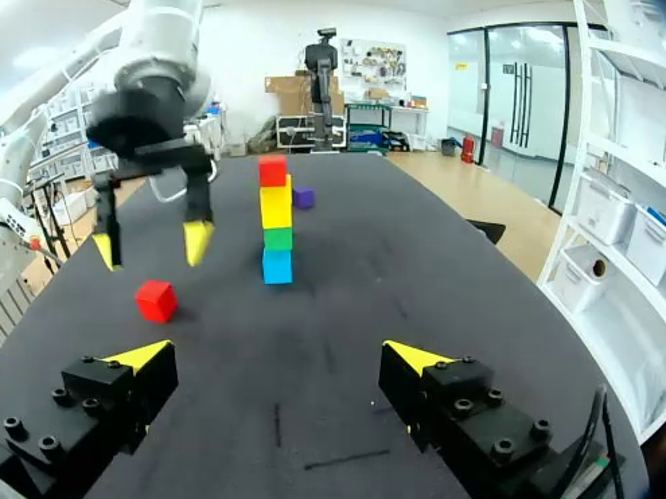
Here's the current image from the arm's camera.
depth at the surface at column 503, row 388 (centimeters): 19
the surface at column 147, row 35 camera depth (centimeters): 18
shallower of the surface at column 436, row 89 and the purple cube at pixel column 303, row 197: purple cube at pixel column 303, row 197
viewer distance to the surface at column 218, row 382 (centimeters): 19
